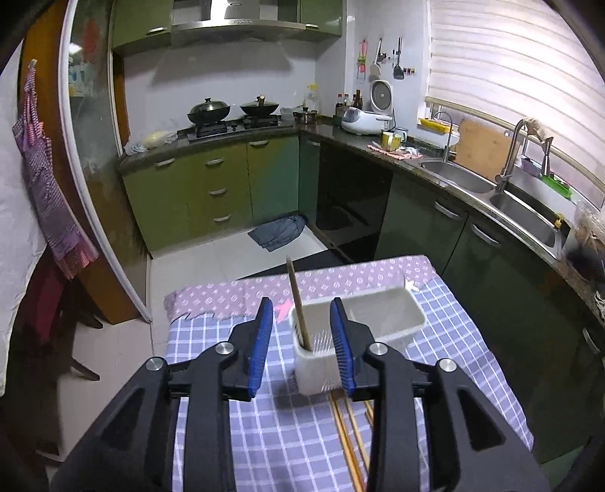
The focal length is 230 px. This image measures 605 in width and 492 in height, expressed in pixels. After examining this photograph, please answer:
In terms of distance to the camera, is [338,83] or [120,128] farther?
[338,83]

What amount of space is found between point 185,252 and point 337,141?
1358 mm

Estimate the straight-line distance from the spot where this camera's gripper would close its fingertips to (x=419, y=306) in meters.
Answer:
0.174

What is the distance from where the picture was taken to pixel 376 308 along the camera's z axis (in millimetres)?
265

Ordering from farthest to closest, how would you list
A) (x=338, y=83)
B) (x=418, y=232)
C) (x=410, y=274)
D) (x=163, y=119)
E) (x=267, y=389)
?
(x=338, y=83), (x=163, y=119), (x=418, y=232), (x=410, y=274), (x=267, y=389)

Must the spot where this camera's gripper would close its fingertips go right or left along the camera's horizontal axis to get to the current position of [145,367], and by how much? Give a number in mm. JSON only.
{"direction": "left", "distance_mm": 54}

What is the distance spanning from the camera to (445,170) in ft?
3.034

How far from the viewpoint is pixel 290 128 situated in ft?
4.993

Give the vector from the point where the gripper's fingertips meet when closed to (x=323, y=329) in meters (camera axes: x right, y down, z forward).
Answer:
(0.026, 0.060, 0.127)

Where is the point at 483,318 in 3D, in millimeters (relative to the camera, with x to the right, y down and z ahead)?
(725, 281, 682)

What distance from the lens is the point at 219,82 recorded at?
1.487 m

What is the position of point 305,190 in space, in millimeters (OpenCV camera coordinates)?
(36, -444, 1780)

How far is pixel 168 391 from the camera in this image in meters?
0.059

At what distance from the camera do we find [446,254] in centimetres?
81.8

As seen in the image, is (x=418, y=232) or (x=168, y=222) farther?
(x=168, y=222)

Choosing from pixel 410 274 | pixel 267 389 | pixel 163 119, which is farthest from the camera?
pixel 163 119

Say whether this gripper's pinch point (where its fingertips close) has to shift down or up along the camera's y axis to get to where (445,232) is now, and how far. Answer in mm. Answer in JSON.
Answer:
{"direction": "up", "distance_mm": 96}

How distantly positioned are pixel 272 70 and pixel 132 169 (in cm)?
143.5

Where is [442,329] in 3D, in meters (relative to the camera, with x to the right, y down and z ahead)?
(0.278, 0.159, 0.377)

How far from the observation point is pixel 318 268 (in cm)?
156.1

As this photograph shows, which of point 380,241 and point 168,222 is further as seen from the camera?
point 168,222

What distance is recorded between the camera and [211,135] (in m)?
1.371

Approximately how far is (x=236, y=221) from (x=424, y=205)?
1.367 m

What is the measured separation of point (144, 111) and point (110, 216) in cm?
102.4

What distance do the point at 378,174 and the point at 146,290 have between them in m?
1.548

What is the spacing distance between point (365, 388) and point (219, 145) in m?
1.570

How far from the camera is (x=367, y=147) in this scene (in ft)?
3.659
